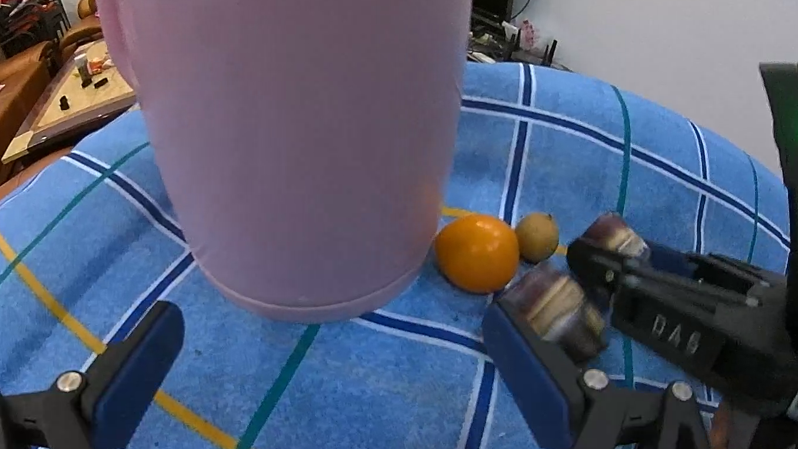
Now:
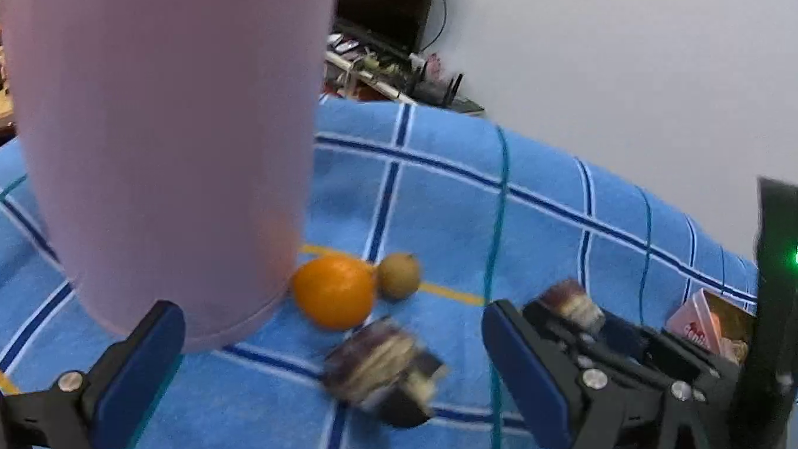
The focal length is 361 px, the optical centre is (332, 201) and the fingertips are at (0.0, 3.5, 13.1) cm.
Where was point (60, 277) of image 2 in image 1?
[179, 249]
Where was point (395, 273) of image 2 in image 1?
[533, 234]
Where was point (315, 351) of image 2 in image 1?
[459, 315]
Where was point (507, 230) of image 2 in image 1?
[632, 193]
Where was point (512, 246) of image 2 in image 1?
[637, 210]
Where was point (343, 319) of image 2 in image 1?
[489, 281]
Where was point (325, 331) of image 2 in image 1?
[469, 294]
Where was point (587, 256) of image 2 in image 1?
[702, 222]
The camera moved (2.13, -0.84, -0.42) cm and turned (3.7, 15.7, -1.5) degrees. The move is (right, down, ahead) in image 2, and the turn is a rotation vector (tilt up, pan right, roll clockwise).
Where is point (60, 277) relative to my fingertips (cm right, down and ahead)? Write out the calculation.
Match in image 1: (179, 249)
Lens distortion: too large to triangulate
Estimated depth ~ 15.3 cm
Right of the camera ~ -14.9 cm
Down from the camera ~ 4.2 cm
Offset = (right, down, depth) - fingertips = (-14.9, 4.2, 15.3) - (0.0, 3.5, 13.1) = (-14.9, 0.7, 2.2) cm
Would closing now pinch that exact spot? no
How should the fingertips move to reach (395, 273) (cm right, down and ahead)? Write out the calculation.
Match in image 1: (533, 234)
Lens distortion: too large to triangulate
Estimated depth ~ 18.5 cm
Right of the camera = (x - centre x) * depth / focal length = (395 - 332) * 18.5 / 361 = 3.2 cm
Down from the camera = (y - centre y) * depth / focal length = (273 - 201) * 18.5 / 361 = 3.7 cm
Offset = (right, down, depth) - fingertips = (3.2, 3.7, 18.5) - (0.0, 3.5, 13.1) = (3.2, 0.2, 5.4) cm
Would closing now pinch that exact spot? no
